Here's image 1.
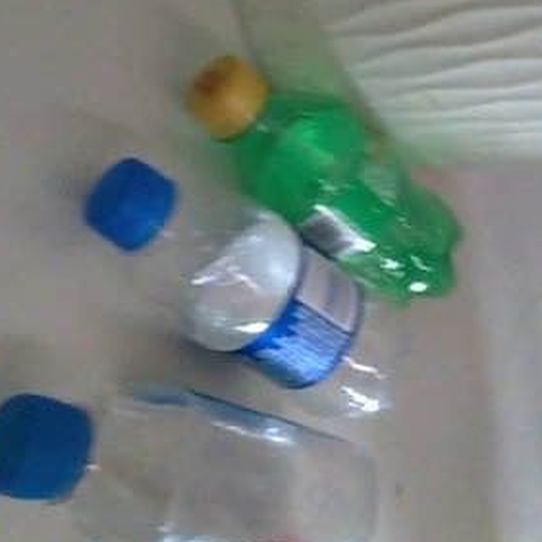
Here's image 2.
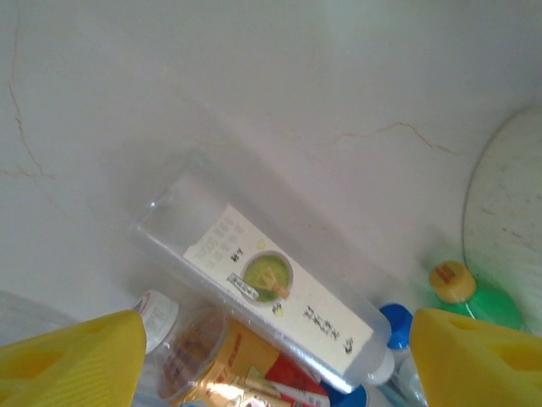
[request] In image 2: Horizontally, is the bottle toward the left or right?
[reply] Right.
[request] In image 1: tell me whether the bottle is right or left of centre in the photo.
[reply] Left.
